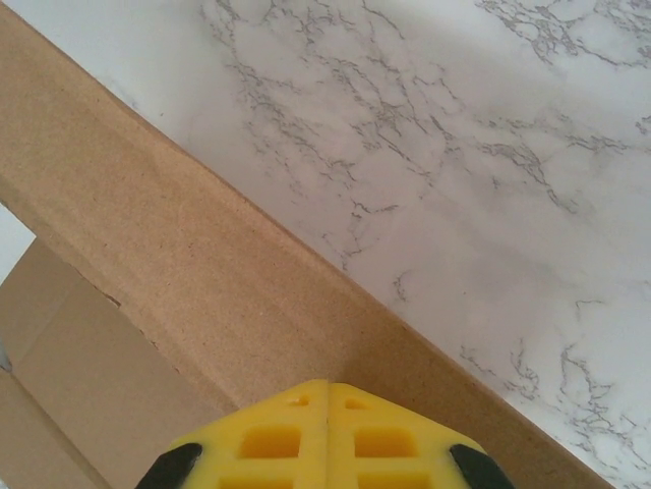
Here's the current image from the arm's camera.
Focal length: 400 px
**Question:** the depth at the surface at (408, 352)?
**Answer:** 109 millimetres

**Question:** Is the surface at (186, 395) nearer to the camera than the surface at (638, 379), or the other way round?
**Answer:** the surface at (638, 379)

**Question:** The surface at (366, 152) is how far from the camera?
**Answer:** 260 millimetres

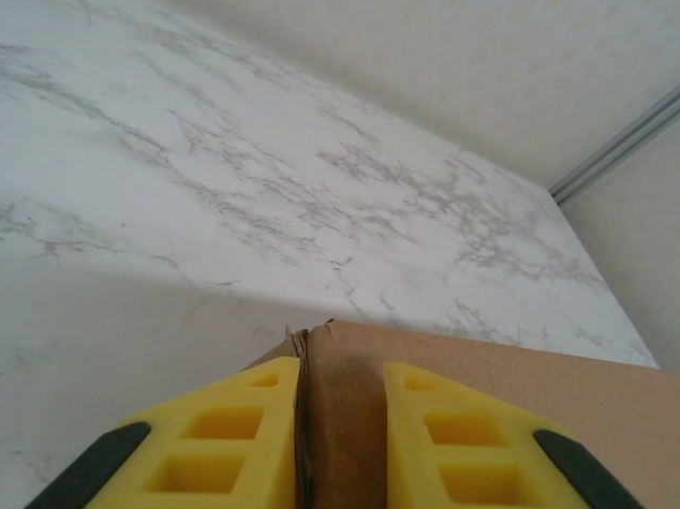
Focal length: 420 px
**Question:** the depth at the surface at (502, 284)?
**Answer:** 505 millimetres

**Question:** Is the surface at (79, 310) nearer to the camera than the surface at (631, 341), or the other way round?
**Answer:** the surface at (79, 310)

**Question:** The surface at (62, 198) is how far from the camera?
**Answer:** 264 millimetres

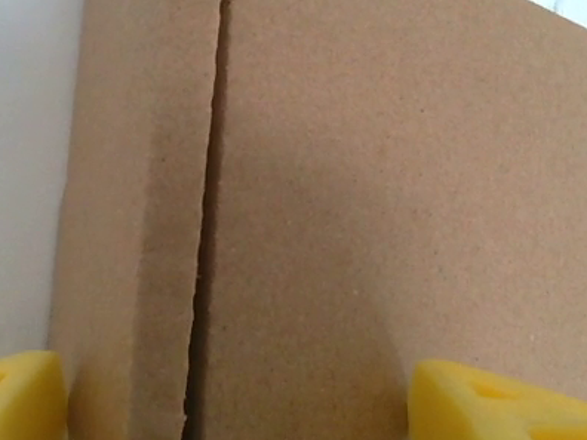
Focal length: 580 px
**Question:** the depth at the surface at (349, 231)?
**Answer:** 99 millimetres

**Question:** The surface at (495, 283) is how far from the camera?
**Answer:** 119 millimetres

